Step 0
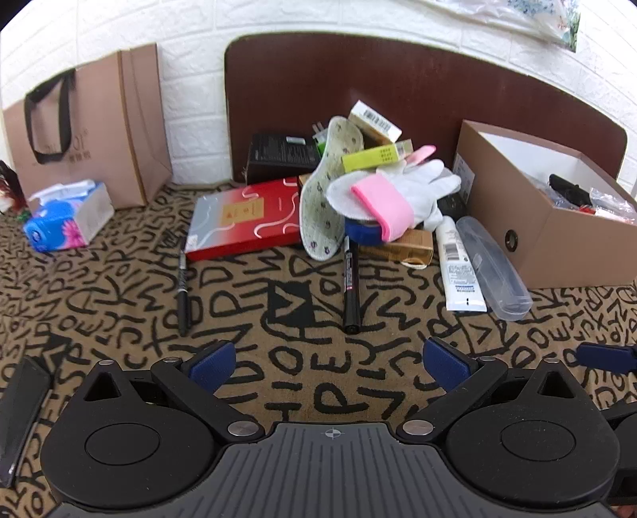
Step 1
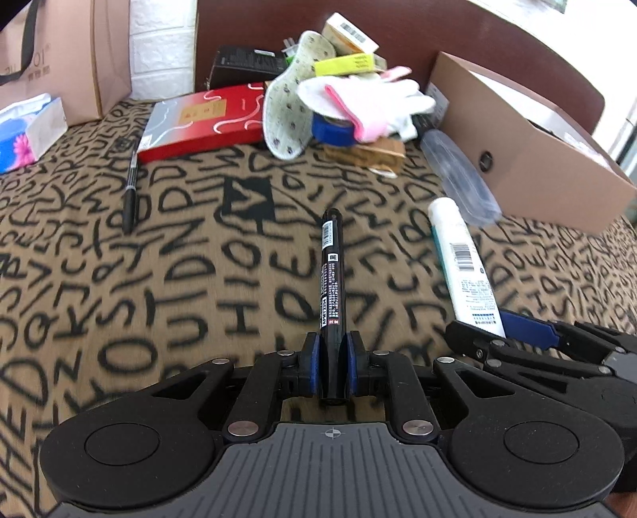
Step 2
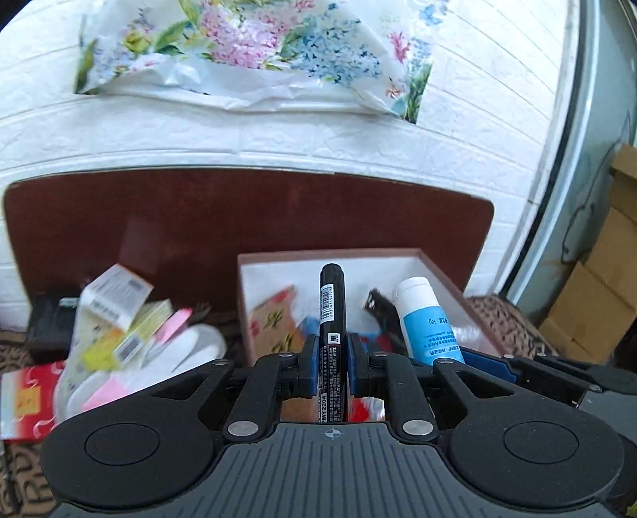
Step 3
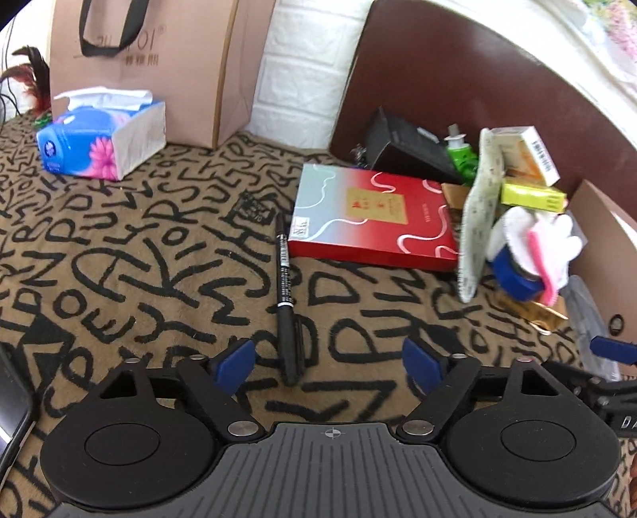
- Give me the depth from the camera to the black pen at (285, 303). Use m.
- It's 0.184 metres away.
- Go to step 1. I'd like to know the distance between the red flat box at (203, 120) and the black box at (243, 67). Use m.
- About 0.097 metres.
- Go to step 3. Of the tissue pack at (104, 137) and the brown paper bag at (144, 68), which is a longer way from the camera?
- Looks like the brown paper bag.
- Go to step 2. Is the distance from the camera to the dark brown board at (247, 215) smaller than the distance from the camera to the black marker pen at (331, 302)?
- No
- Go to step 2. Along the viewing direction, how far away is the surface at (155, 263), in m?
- Depth: 0.358 metres.
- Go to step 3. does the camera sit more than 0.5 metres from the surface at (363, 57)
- No
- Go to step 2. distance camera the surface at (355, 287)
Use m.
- Maybe 0.486 metres.
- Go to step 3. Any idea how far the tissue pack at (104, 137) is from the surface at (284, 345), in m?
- It's about 0.248 metres.
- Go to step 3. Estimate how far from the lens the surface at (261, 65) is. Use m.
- The surface at (261, 65) sits about 0.331 metres away.
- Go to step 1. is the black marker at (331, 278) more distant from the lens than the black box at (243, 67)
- No
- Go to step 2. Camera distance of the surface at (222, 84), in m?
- 0.279 metres, roughly.
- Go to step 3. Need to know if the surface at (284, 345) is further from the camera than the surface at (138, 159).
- No
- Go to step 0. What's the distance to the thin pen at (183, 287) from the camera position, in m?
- I'd say 0.271 metres.
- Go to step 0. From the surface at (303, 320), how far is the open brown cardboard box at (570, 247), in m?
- Approximately 0.301 metres.
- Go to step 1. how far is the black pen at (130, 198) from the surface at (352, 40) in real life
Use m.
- My estimate is 0.288 metres.
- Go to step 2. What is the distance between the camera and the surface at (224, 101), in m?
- Depth: 0.292 metres.
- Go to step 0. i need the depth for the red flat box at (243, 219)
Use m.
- Depth: 0.326 metres.
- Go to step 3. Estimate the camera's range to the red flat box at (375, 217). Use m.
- The camera is 0.238 metres from the red flat box at (375, 217).
